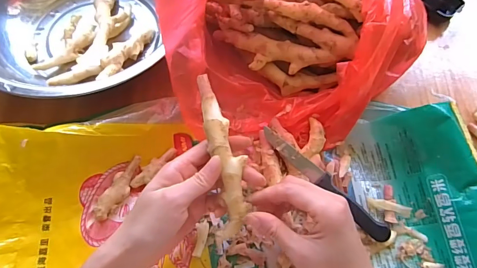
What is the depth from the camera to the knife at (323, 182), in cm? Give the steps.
Opposite edges: (263, 128), (388, 239)
Real size across the line of sight ≈ 18.9 cm
Size in pixels = √((388 − 263)² + (239 − 128)²) = 167 px
Focal length ≈ 350 px
Distance from the camera = focal length × real size ÷ size in pixels = 350 × 18.9 ÷ 167 = 39.6 cm
